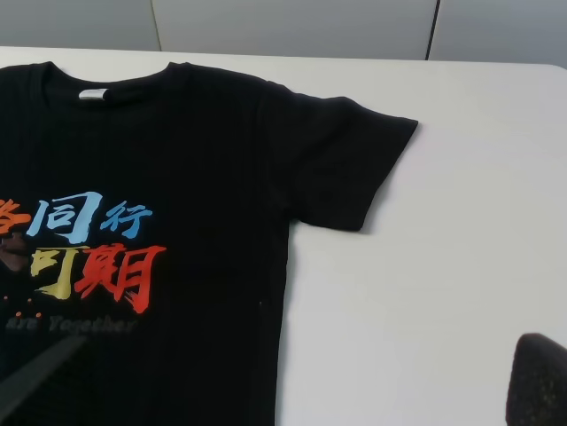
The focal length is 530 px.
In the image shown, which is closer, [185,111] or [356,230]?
[356,230]

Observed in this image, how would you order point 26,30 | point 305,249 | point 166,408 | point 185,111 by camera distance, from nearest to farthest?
point 166,408
point 305,249
point 185,111
point 26,30

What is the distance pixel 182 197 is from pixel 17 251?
0.147 meters

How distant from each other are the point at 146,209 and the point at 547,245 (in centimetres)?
35.3

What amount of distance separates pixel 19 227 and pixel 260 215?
21.2cm

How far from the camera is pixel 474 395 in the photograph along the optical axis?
370 millimetres

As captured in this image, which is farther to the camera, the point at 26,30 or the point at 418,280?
the point at 26,30

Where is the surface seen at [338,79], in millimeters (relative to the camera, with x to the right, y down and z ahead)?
(69, -165, 646)

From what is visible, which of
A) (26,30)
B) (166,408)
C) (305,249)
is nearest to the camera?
(166,408)

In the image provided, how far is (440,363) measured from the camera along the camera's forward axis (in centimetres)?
38.7

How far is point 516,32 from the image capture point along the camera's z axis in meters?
0.714

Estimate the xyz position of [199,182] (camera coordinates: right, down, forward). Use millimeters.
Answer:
(-79, -33, 515)

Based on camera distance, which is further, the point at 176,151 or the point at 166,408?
the point at 176,151

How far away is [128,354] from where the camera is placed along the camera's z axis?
1.295 feet

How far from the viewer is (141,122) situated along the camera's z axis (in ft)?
1.896

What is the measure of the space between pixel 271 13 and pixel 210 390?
0.511 metres

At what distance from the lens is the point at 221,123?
1.885 ft

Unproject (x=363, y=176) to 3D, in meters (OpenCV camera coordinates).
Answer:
(0.080, -0.039, 0.519)

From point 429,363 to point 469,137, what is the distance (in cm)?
27.3

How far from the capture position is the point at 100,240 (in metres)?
0.466

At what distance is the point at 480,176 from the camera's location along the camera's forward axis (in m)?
0.518

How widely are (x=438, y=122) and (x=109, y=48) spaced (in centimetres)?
46.2

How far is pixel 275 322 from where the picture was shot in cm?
41.1
